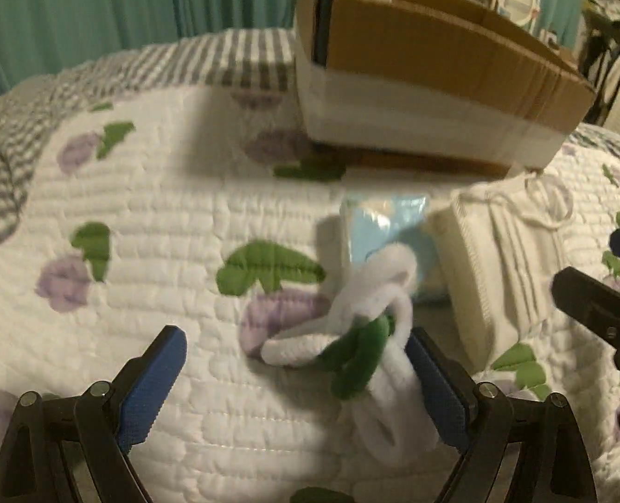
**How far is the quilted bed @ (118, 292) from me, looking through this camera in centimetres? Leave out the unit.**
12.3

**How far is the point at (244, 178) from me, looking through this camera in centimetres? Leave out the unit.**
16.2

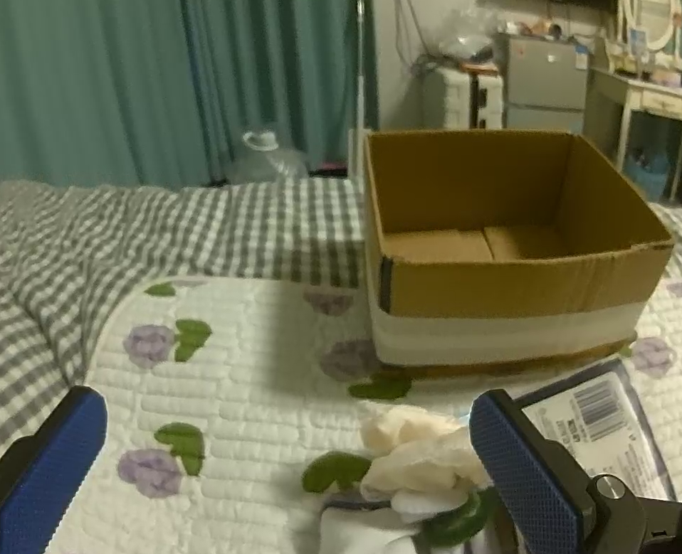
**How far is the crumpled cream cloth @ (414, 451) from me, looking through this camera in centimetres? Leave out the unit.**
18.9

**How far is the cardboard box @ (510, 245) from me, looking through this camera in centimetres? Leave out the unit.**
41.0

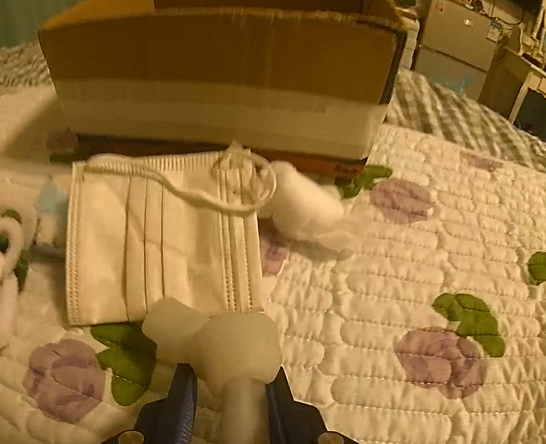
**How far is the point at (152, 413) from me, looking through this camera in centimetres? Leave out the unit.**
7.5

**How far is the point at (507, 415) from me, looking through this camera in centimetres? Leave out the unit.**
11.1

